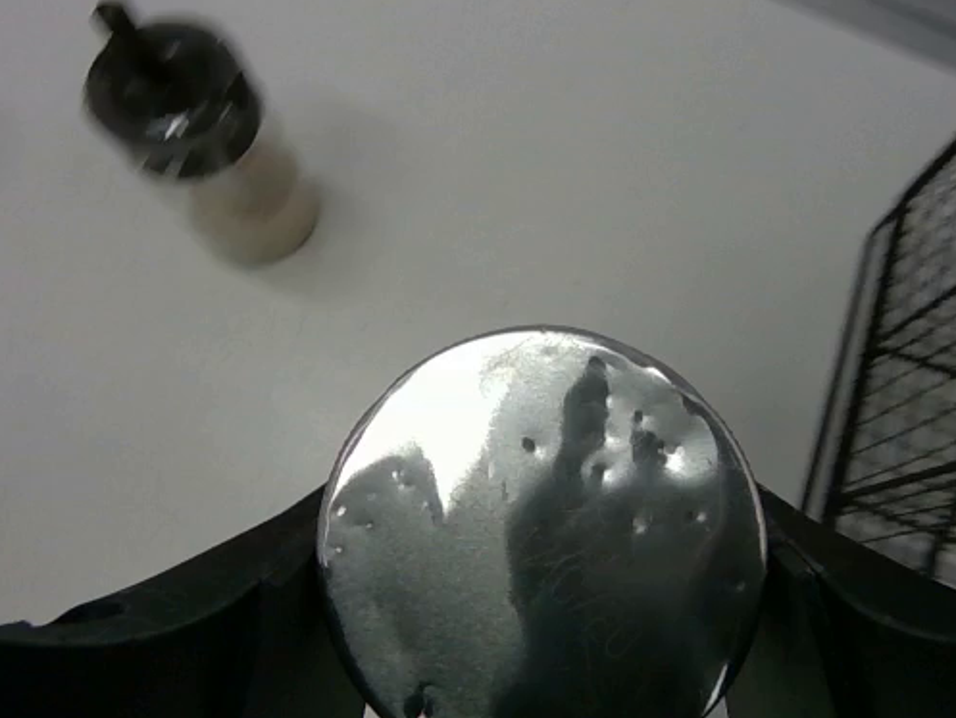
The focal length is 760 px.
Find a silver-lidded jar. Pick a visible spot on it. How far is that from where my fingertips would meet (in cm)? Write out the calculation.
Where the fingertips would meet: at (543, 472), depth ≈ 14.9 cm
Silver-lidded jar: at (543, 578), depth ≈ 9.4 cm
Forward = object depth − fingertip depth = 9.4 − 14.9 = -5.5 cm
Right of the fingertips ≈ 0.0 cm
Down from the fingertips ≈ 0.5 cm
Total distance = √(forward² + right² + down²) = √((-5.5)² + 0.0² + 0.5²) = 5.5 cm
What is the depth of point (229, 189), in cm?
32.8
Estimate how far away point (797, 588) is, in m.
0.09
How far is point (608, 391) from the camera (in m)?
0.10
